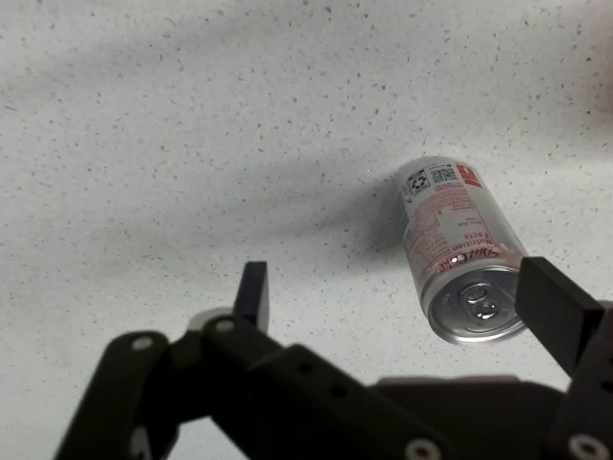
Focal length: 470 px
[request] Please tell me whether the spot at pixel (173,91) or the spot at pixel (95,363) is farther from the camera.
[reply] The spot at pixel (95,363)
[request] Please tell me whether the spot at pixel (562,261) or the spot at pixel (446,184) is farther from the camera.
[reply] The spot at pixel (562,261)
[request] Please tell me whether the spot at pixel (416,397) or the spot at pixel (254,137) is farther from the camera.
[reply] The spot at pixel (254,137)
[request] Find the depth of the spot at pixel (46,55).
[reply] 25.2 cm
